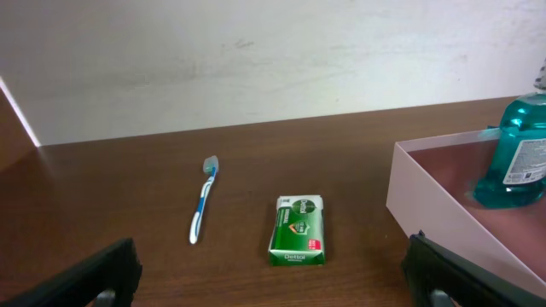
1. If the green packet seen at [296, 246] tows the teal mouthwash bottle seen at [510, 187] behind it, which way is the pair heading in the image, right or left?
left
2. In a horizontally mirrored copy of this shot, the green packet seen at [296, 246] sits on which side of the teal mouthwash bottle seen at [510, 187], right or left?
right
